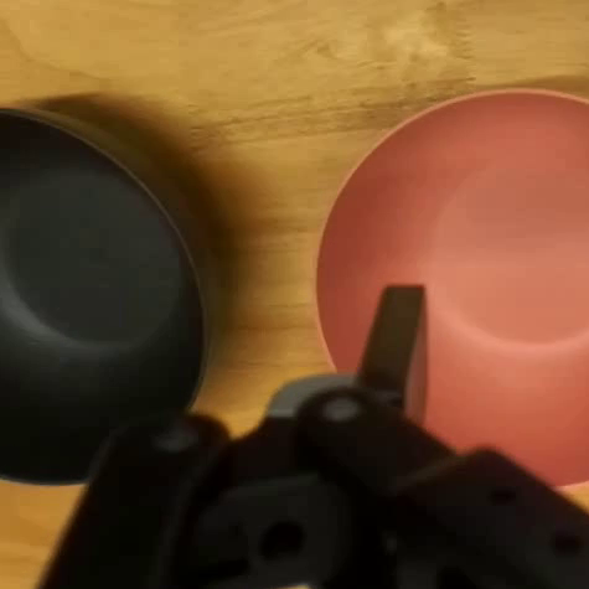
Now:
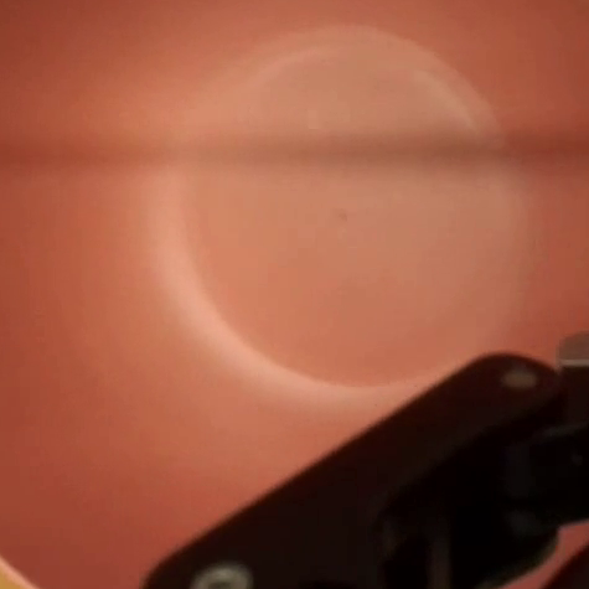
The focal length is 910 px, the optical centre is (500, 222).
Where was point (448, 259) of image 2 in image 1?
[566, 278]
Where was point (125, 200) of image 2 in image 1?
[397, 261]
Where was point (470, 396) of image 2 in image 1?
on the gripper
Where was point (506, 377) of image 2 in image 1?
on the gripper
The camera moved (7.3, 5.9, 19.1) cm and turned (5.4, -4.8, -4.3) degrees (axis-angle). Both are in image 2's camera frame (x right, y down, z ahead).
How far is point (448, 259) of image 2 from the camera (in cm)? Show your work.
In image 1: (566, 278)
Lens distortion: small
Corrected for the turn = (566, 278) rotated by (-5.4, 4.8, 4.3) degrees = (637, 374)
Parallax in x = 637 - 448 = 189 px
Pixels from centre = 637 - 500 = 137 px
Depth = (focal length * move right - pixels from centre * move ahead) / parallax = (910 * 7.3 - 137 * 19.1) / 189 = (6643 - 2616.7) / 189 = 4026.3 / 189 = 21.3 cm
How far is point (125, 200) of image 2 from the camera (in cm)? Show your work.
In image 1: (397, 261)
Lens distortion: small
Corrected for the turn = (397, 261) rotated by (-5.4, 4.8, 4.3) degrees = (467, 342)
Parallax in x = 467 - 125 = 342 px
Pixels from centre = 467 - 500 = -33 px
Depth = (focal length * move right - pixels from centre * move ahead) / parallax = (910 * 7.3 - (-33) * 19.1) / 342 = (6643 - (-630.3)) / 342 = 7273.3 / 342 = 21.3 cm
